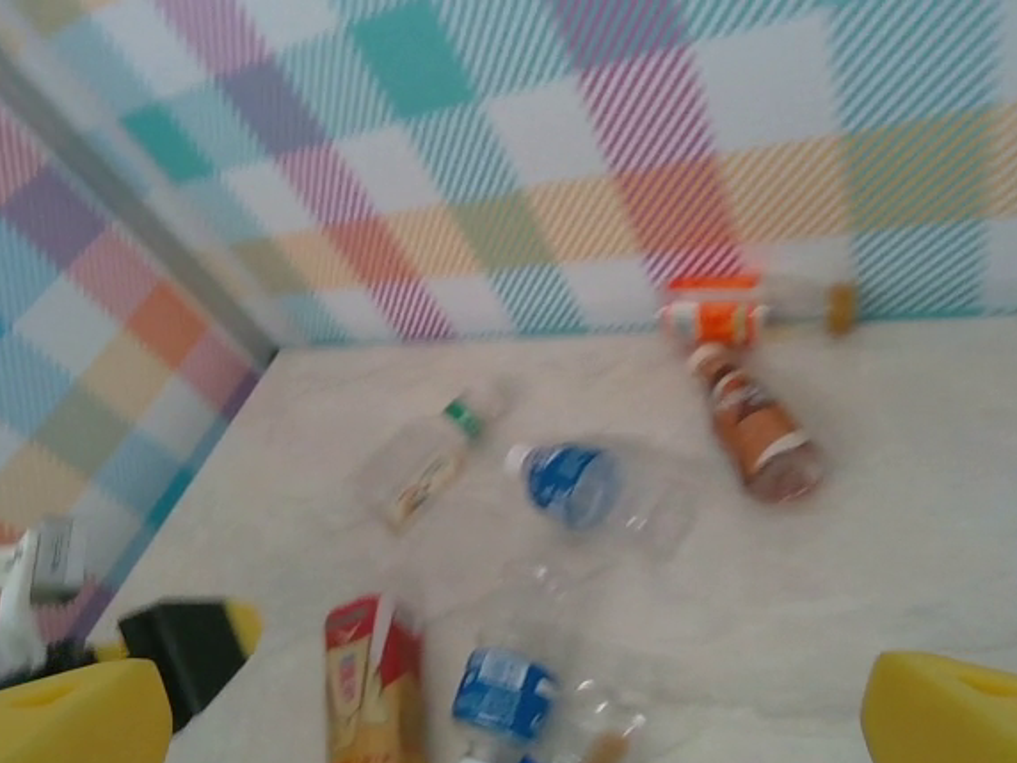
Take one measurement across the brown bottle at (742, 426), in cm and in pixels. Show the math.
True size ≈ 4.8 cm
Edges: (722, 442), (777, 402)
Apparent size = √((777 − 722)² + (442 − 402)²) = 68 px
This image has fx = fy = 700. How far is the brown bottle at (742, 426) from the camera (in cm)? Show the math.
Depth = focal length × true size ÷ apparent size = 700 × 4.8 ÷ 68 = 49.4 cm
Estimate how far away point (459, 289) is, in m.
0.77
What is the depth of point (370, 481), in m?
0.72
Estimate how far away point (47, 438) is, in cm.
78.8
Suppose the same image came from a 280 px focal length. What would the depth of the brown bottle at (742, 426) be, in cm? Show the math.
Depth = focal length × true size ÷ apparent size = 280 × 4.8 ÷ 68 = 19.8 cm
